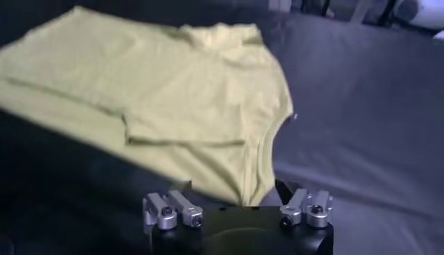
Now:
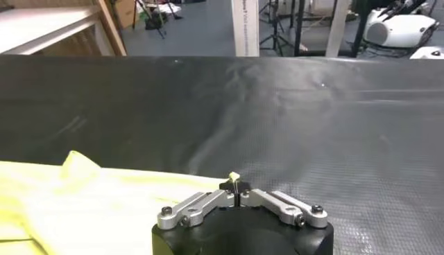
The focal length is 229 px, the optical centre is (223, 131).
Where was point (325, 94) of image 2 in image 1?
[338, 48]
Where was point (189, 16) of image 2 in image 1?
out of view
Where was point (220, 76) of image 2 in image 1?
[268, 25]
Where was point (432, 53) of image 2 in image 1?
out of view
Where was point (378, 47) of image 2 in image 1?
[403, 24]
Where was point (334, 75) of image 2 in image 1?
[347, 37]
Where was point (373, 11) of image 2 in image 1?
out of view
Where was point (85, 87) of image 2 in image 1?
[168, 17]
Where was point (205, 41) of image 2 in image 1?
out of view
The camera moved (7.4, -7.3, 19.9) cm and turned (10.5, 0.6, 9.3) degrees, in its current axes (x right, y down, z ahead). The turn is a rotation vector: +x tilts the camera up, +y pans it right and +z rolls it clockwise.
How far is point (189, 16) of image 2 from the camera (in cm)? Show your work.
Match in image 1: out of view, so can't triangulate
Depth ≈ 380.2 cm
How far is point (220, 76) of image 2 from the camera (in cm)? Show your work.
Match in image 1: (268, 25)
Lens distortion: small
Corrected for the turn = (268, 25) rotated by (-10.5, -0.6, -9.3) degrees = (249, 67)
Disparity in x = 249 - 220 = 29 px
Pixels from centre = 249 - 223 = 26 px
Depth = (focal length * move right - pixels from centre * move ahead) / disparity = (229 * 7.4 - 26 * 19.9) / 29 = (1694.6 - 517.4) / 29 = 1177.2 / 29 = 40.6 cm
